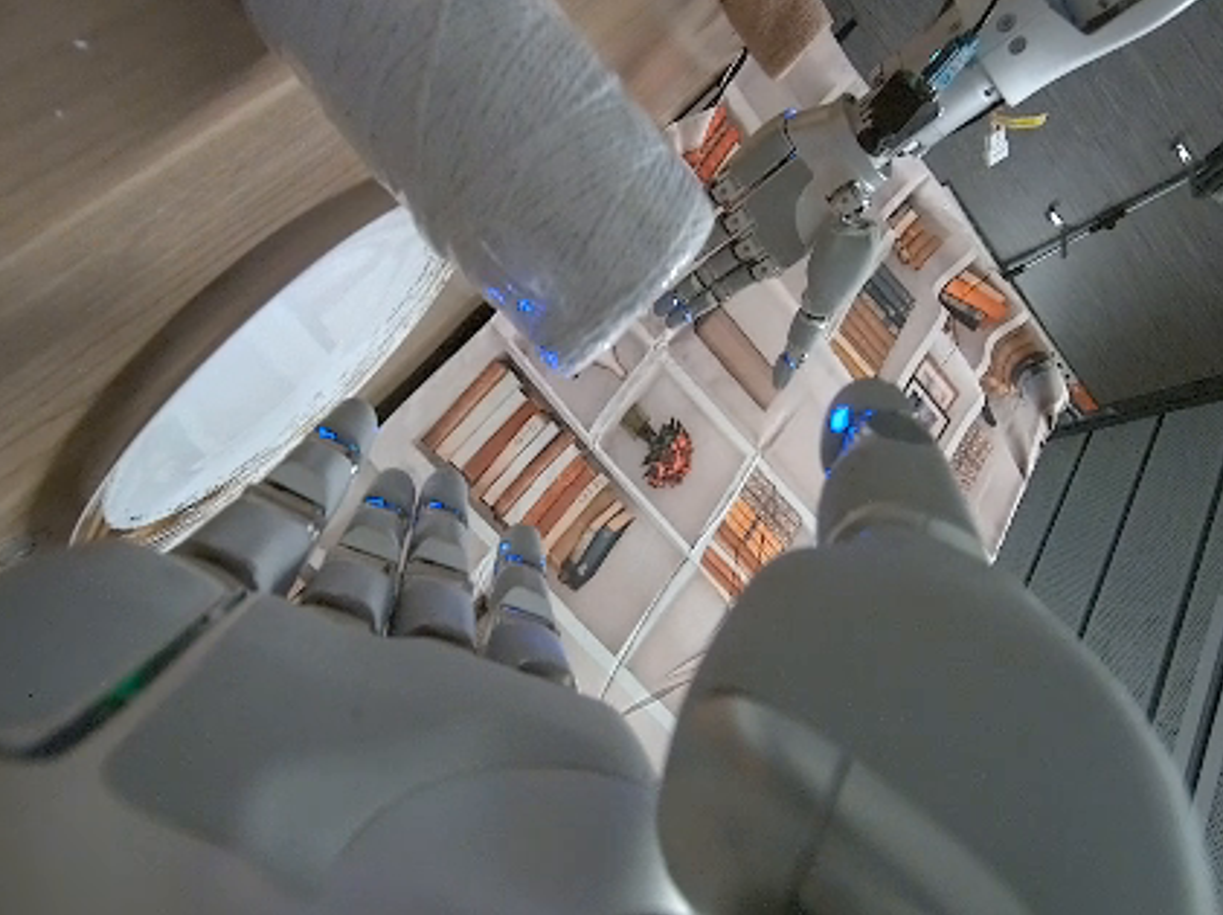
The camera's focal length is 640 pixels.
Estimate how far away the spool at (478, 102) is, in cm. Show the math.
True size ≈ 4.7 cm
Opposite edges: (382, 181), (573, 25)
Size in the image = √((573 − 382)² + (181 − 25)²) = 247 px
Distance = focal length × true size / size in the image = 640 × 4.7 / 247 = 12.2 cm
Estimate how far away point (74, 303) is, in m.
0.166
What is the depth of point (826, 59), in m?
1.078
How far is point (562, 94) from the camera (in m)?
0.119
